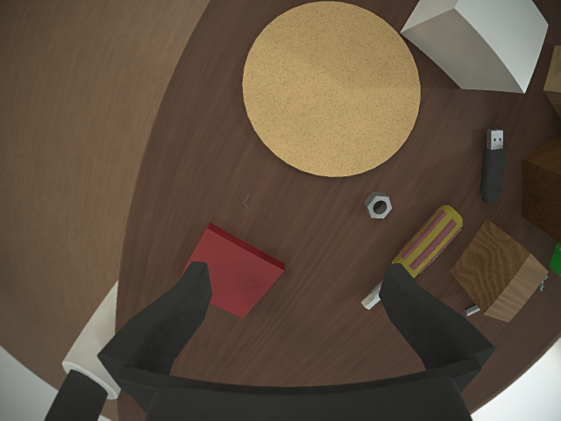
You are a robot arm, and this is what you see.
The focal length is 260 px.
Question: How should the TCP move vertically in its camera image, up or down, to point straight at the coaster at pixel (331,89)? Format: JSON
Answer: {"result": "up"}

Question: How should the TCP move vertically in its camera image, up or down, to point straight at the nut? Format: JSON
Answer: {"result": "up"}

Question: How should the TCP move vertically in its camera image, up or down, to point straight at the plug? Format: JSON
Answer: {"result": "up"}

